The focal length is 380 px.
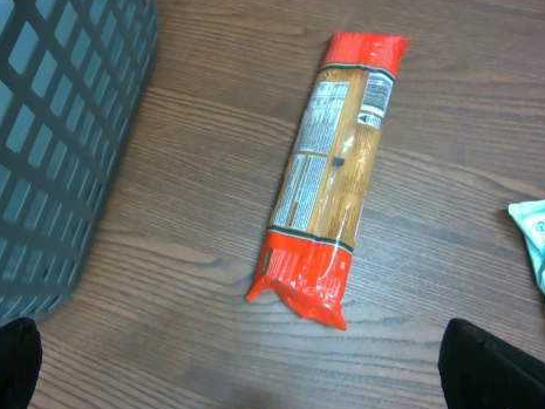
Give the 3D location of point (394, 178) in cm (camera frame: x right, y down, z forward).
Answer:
(12.1, -2.6, 39.6)

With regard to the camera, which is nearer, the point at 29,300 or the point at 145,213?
the point at 29,300

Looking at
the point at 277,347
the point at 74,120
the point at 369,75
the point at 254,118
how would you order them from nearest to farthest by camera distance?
1. the point at 74,120
2. the point at 277,347
3. the point at 369,75
4. the point at 254,118

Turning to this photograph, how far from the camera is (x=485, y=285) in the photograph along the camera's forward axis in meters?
0.369

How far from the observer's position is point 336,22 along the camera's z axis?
44.9cm

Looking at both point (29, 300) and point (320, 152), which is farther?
point (320, 152)

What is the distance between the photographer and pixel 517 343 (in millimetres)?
356

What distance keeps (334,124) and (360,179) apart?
58 mm

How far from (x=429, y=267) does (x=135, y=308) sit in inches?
11.01

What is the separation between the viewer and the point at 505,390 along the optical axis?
0.072m

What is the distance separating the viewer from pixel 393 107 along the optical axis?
1.376 ft

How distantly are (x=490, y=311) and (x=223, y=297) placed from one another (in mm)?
243

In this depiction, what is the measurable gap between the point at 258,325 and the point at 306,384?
6.5 centimetres

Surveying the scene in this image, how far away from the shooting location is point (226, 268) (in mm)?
363

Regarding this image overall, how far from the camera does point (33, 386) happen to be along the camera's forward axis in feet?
0.289

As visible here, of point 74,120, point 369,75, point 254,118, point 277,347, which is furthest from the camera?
point 254,118

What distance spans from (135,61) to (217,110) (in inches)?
3.90

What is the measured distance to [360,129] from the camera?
36.2 centimetres

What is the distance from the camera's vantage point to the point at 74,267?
32.4cm

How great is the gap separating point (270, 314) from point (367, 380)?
0.330ft

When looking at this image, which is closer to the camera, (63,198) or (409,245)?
(63,198)

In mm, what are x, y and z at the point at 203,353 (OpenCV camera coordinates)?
(-63, 135, 341)

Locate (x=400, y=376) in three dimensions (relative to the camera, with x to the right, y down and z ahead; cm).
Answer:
(11.1, 15.1, 34.3)
